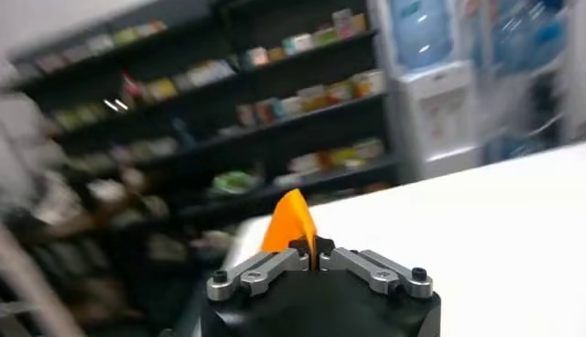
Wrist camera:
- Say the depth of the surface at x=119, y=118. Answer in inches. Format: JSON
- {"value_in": 76.9}
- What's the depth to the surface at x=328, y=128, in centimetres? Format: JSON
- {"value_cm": 189.2}
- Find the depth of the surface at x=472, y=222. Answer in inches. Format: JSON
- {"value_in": 20.2}
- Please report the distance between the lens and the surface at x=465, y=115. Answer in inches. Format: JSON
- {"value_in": 58.6}
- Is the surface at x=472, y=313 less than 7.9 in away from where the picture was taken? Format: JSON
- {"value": false}
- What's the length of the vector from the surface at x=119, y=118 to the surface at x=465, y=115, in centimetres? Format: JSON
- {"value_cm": 205.5}
